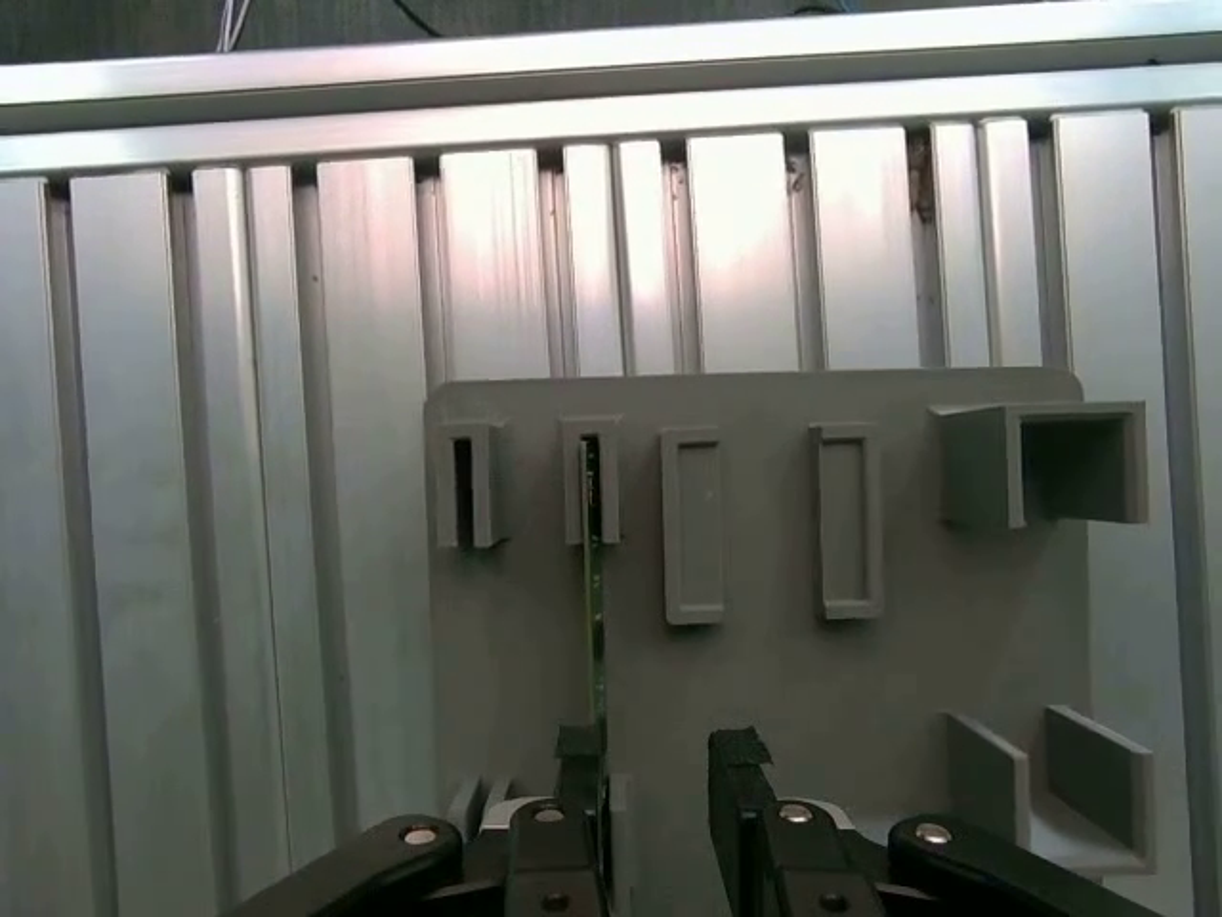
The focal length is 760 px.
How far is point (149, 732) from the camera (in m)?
0.238
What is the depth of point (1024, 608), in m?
0.235
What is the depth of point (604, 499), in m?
0.214
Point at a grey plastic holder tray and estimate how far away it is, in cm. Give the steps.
Pixel: (846, 554)
Endpoints: (436, 652), (1087, 635)
Size in pixels = √((1087 − 436)² + (652 − 635)²) = 651 px
Real size ≈ 20.4 cm
Distance = focal length × real size / size in pixels = 760 × 20.4 / 651 = 23.8 cm
